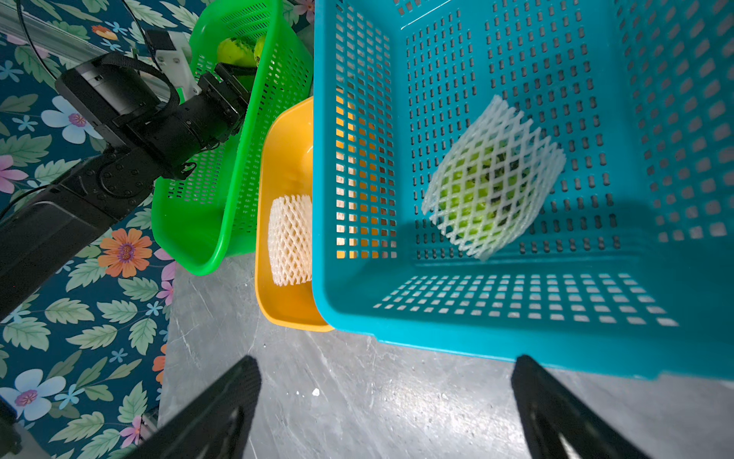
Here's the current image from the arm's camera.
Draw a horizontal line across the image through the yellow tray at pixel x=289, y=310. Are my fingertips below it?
yes
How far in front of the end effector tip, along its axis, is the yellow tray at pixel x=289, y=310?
17.4 centimeters
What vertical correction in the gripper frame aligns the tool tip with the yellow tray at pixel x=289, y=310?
14.1 centimeters down
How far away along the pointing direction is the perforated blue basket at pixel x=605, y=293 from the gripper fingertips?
5.7 centimeters
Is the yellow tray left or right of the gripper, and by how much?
11.1 centimeters to the left
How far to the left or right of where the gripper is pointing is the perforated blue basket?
13.2 centimeters to the right
